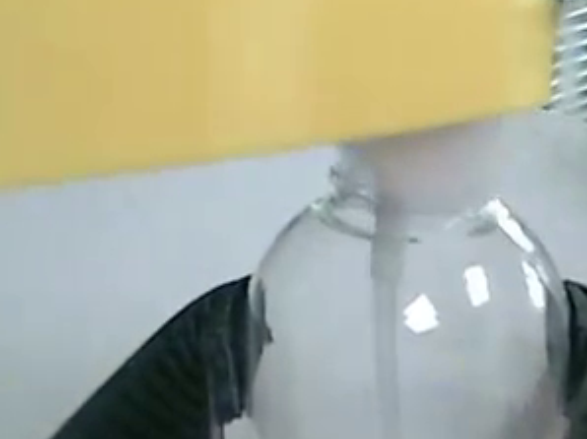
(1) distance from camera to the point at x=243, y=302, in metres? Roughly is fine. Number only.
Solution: 0.13
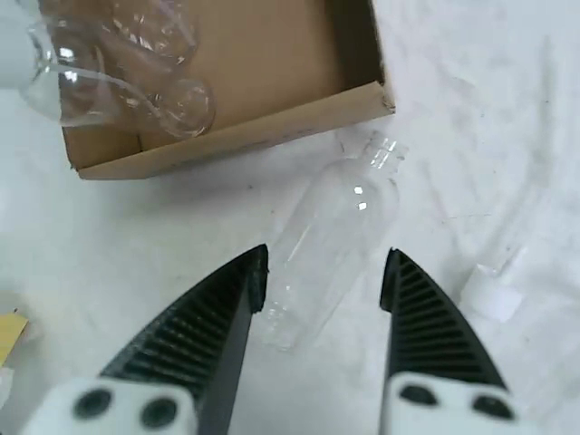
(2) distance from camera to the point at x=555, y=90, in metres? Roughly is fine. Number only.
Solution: 0.18
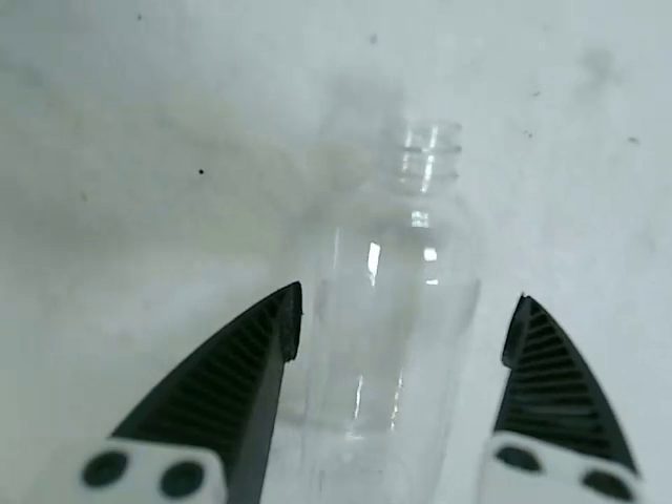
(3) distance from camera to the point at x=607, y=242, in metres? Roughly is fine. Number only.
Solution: 0.15
